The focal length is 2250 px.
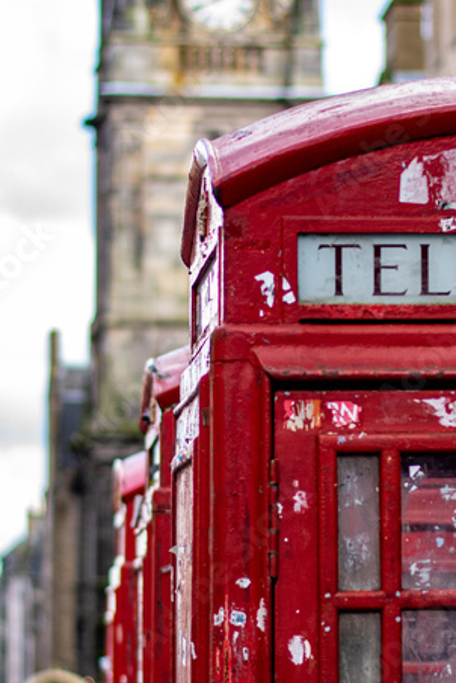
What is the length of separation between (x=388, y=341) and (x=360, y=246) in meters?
0.22

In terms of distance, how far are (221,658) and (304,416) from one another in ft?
1.67

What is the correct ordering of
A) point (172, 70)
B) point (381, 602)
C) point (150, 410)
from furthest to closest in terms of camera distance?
point (172, 70)
point (150, 410)
point (381, 602)

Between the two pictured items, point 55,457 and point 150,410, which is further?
point 55,457

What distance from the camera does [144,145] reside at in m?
57.9

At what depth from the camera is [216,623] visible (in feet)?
14.6

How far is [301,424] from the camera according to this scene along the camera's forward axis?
452 centimetres

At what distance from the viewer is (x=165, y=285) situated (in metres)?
58.2

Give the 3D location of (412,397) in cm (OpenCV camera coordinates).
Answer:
(37, 11, 454)

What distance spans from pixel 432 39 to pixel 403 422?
128 feet

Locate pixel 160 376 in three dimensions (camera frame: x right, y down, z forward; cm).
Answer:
(-20, 10, 666)

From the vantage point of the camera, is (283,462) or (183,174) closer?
(283,462)

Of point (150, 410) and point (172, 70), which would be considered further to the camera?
point (172, 70)

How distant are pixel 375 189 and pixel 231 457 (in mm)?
651

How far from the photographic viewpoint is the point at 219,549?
4.47 m

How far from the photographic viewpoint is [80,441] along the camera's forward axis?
6000 centimetres

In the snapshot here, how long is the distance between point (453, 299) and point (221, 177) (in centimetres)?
54

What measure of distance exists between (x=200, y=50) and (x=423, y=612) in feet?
177

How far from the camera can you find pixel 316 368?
4532 mm

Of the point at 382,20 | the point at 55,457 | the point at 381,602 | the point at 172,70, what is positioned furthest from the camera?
the point at 55,457

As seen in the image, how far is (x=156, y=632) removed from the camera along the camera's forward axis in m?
6.28

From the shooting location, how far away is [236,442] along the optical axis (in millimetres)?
4498

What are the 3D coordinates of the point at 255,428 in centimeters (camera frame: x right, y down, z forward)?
(6, 18, 451)
